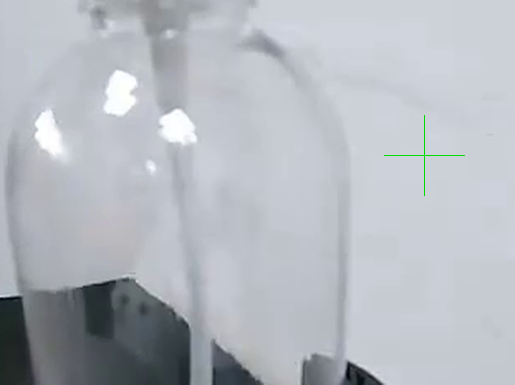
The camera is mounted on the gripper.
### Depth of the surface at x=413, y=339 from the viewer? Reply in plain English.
Looks like 48.5 cm.

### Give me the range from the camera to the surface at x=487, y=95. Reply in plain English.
Looks like 43.2 cm.

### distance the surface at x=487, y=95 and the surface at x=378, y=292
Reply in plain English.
Best guess: 14.4 cm.

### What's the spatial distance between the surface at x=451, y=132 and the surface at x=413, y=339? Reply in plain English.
They're about 13.6 cm apart.

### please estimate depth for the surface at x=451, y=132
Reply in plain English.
Roughly 45.0 cm from the viewpoint.

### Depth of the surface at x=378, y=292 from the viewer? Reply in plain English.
The depth is 49.5 cm.

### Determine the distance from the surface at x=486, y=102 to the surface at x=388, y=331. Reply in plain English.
About 16.0 cm apart.

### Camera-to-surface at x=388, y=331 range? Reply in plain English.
Its depth is about 49.4 cm.

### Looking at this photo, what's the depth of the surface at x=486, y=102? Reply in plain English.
Roughly 43.4 cm.

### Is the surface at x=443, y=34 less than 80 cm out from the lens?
Yes

